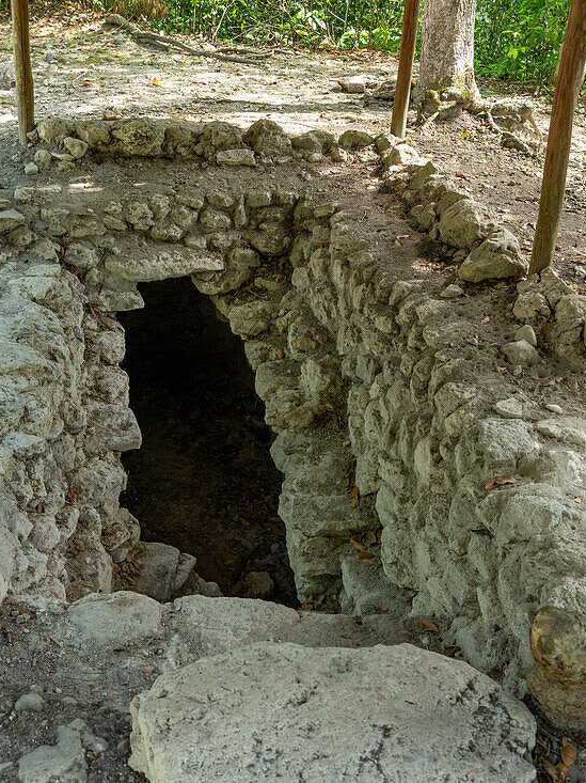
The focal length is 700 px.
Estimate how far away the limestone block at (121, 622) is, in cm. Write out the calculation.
Opposite edges: (68, 616), (162, 616)
Real size ≈ 36.9 cm
Size in the image = 162 − 68 = 94 px
Distance from the camera = focal length × real size ÷ size in the image = 700 × 36.9 ÷ 94 = 274.8 cm
